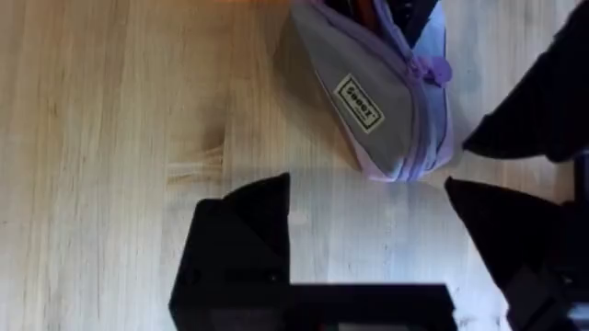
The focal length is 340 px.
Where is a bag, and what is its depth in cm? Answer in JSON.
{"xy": [383, 78], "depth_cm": 22.3}
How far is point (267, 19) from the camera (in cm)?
29.0
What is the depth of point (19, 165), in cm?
28.3
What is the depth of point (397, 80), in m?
0.220
